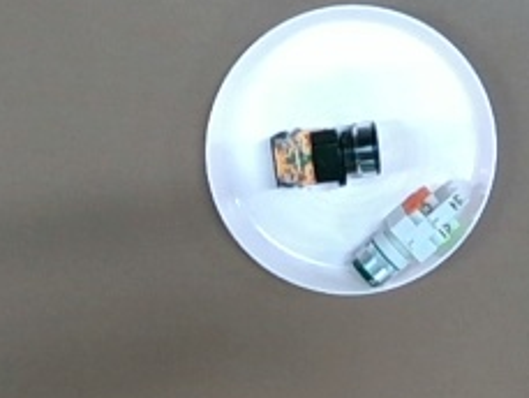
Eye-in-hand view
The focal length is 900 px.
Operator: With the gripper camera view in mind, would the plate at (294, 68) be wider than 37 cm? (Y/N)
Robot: N
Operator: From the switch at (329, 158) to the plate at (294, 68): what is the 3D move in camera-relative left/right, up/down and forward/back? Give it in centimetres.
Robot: 2.1 cm left, then 5.9 cm up, then 1.1 cm forward
